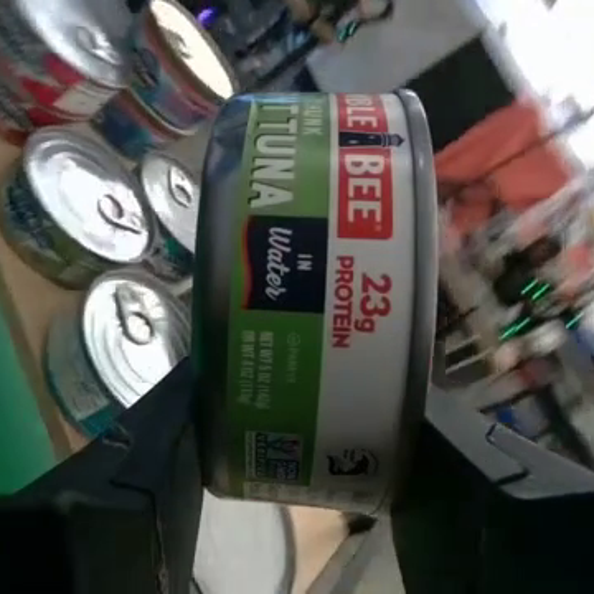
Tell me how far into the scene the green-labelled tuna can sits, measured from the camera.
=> 75 millimetres
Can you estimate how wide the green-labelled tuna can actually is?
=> 35 millimetres
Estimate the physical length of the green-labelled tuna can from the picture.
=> 70 millimetres
